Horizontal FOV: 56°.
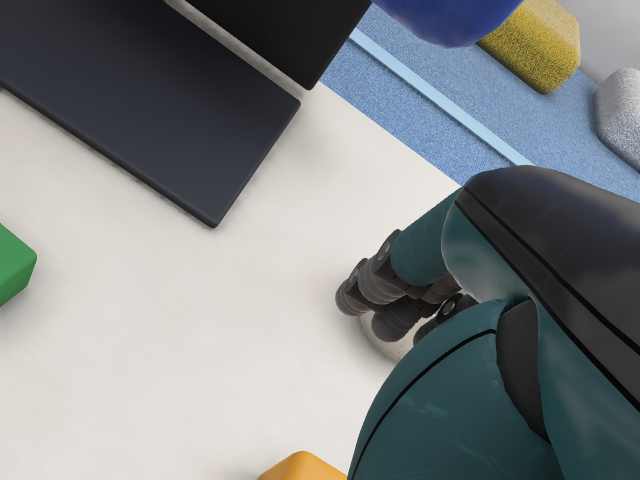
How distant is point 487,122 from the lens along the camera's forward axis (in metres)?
1.528

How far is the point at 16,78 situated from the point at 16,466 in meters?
0.368

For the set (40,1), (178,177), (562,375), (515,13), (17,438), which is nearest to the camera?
(562,375)

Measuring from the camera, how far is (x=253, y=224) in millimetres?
656

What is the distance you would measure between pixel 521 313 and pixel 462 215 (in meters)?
0.039

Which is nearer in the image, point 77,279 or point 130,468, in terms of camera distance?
point 130,468

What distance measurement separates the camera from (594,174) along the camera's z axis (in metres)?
1.699

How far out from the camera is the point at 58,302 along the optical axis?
0.494 m

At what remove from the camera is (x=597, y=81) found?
7.200 feet

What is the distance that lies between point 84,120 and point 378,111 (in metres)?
0.786

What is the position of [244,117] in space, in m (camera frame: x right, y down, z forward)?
(-0.092, -0.149, 0.732)

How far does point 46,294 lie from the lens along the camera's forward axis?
49.2 centimetres

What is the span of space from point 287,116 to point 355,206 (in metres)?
0.147

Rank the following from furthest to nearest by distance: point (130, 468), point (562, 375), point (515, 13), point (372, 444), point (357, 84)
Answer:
point (515, 13), point (357, 84), point (130, 468), point (372, 444), point (562, 375)

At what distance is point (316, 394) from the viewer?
574mm

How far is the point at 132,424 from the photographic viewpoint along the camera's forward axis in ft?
1.540

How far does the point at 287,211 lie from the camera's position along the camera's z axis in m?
0.696

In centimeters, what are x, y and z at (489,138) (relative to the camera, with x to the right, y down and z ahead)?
(41.2, -24.7, 146.0)

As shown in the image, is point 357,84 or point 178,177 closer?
point 178,177

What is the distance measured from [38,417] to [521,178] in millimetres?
426

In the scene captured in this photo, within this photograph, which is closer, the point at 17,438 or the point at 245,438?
the point at 17,438

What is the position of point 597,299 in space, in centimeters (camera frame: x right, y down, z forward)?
(3.4, 0.7, 7.3)

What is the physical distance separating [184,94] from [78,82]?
12.0 centimetres
